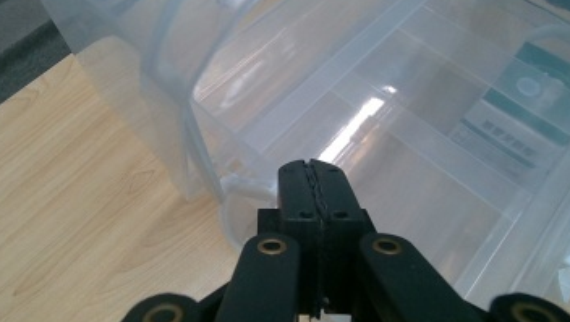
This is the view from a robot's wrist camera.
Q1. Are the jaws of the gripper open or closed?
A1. Closed or nearly closed

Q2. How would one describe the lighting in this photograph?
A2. The scene is moderately lit, with bright reflections visible on the clear plastic.

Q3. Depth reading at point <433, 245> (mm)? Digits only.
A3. 322

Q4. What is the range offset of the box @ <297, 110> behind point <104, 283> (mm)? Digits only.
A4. 78

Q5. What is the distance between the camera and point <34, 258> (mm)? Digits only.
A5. 299

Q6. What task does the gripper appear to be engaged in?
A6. Possibly approaching or handling a clear plastic container

